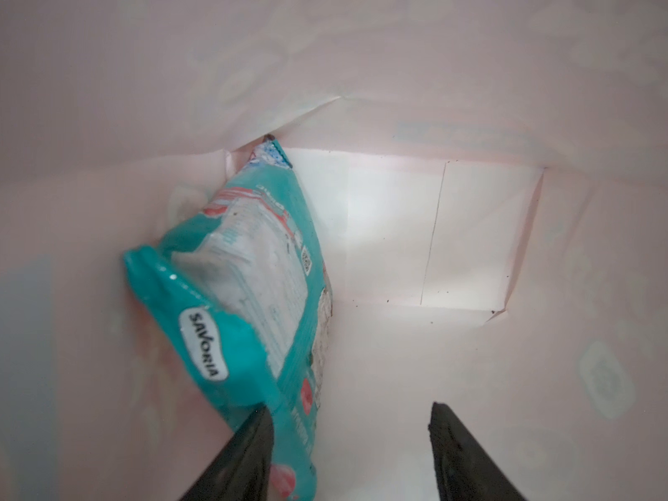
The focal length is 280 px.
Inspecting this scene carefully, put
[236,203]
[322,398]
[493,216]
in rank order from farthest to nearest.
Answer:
1. [493,216]
2. [322,398]
3. [236,203]

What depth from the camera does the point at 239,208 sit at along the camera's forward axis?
130 millimetres

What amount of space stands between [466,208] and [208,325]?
204 mm

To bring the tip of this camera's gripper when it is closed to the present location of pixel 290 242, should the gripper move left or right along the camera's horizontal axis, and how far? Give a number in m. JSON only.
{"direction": "left", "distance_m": 0.027}

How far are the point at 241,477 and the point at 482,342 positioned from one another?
20.2 cm

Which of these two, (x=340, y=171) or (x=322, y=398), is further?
(x=340, y=171)

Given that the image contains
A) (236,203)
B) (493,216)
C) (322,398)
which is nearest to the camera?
(236,203)

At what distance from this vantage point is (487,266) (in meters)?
0.230

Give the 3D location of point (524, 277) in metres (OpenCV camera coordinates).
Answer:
(0.156, 0.021, 0.218)

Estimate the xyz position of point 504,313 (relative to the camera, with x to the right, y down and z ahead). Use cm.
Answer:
(14.5, 5.0, 22.5)

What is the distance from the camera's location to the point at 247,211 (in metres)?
0.131

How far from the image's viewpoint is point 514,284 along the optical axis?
22.5cm

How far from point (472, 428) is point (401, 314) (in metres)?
0.089

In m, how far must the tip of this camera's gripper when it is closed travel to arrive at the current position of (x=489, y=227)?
0.194

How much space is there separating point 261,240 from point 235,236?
12mm

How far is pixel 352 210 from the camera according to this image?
0.229 m

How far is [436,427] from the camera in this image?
81 mm

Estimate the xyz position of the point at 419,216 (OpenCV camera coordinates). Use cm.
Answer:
(7.1, -2.5, 22.6)

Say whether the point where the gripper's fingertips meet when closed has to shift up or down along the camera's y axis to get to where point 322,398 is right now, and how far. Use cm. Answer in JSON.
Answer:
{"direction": "down", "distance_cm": 4.5}

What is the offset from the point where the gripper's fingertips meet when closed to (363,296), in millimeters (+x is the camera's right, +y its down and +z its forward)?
(21, -16, 153)

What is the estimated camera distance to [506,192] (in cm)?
21.3

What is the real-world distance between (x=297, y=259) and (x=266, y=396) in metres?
0.066

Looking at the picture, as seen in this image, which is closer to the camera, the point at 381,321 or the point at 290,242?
the point at 290,242

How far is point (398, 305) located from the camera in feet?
0.778

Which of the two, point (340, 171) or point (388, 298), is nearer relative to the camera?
point (340, 171)

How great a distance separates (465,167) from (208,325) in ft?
0.661

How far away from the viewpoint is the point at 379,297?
9.56 inches
